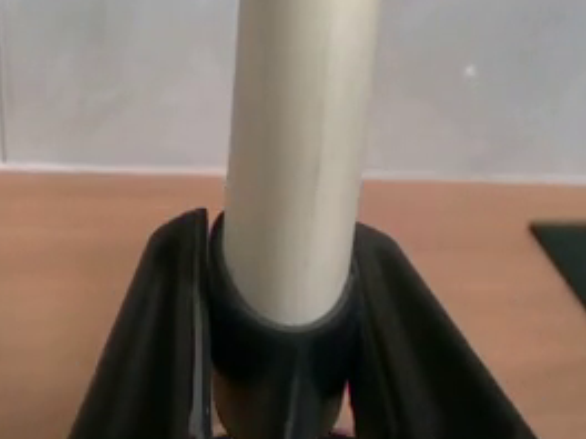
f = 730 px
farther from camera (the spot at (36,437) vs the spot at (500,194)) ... The spot at (500,194)
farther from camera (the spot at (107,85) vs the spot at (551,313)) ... The spot at (107,85)
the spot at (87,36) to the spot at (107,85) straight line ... 5.1 cm
